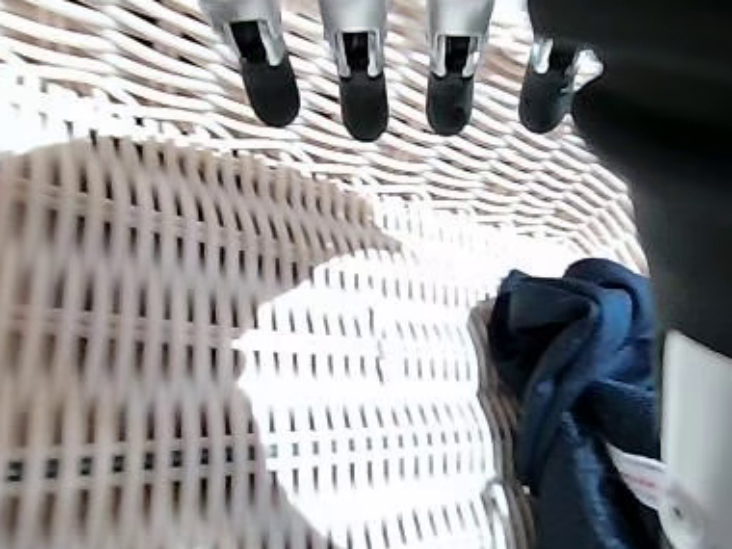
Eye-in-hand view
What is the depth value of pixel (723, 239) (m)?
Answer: 0.057 m
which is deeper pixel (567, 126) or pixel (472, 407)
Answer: Pixel (567, 126)
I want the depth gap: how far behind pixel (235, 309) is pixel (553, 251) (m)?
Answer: 0.108 m
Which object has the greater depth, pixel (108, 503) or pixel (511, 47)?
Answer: Pixel (511, 47)
